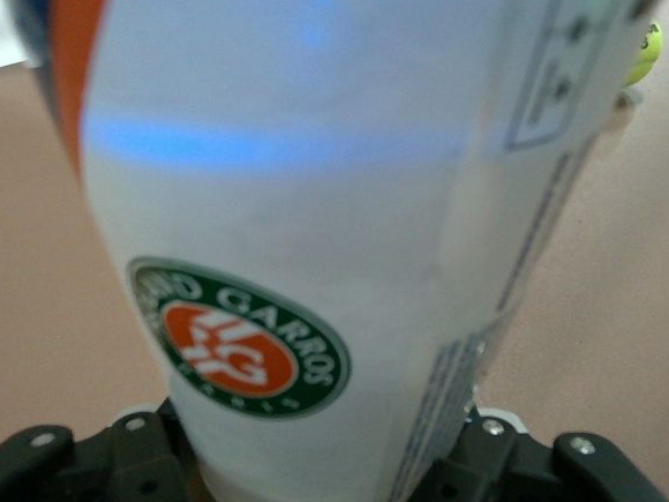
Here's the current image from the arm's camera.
Projected onto the approach axis, the distance from the fingertips to the tennis ball comes to twenty-two centimetres.
To aim the arm at the tennis ball, jog it twenty-six centimetres to the right and twenty centimetres up.
